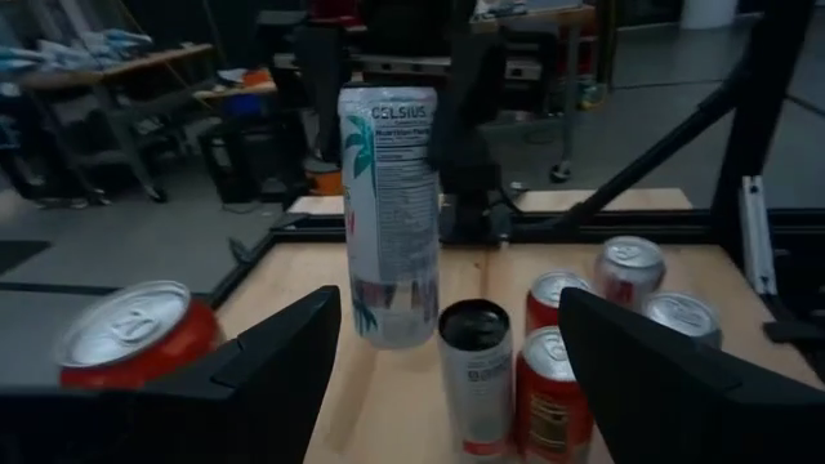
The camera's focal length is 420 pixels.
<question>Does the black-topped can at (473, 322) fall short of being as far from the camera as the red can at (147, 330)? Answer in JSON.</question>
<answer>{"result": "no"}</answer>
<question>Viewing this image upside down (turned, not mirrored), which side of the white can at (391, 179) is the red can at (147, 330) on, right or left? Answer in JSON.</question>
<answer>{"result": "right"}</answer>
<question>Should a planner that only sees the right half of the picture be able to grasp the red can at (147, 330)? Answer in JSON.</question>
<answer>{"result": "no"}</answer>
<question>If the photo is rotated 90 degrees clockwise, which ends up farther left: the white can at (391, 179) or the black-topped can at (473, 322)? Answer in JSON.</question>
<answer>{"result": "the black-topped can"}</answer>
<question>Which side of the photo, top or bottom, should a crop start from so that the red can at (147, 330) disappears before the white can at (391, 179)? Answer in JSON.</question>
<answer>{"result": "bottom"}</answer>
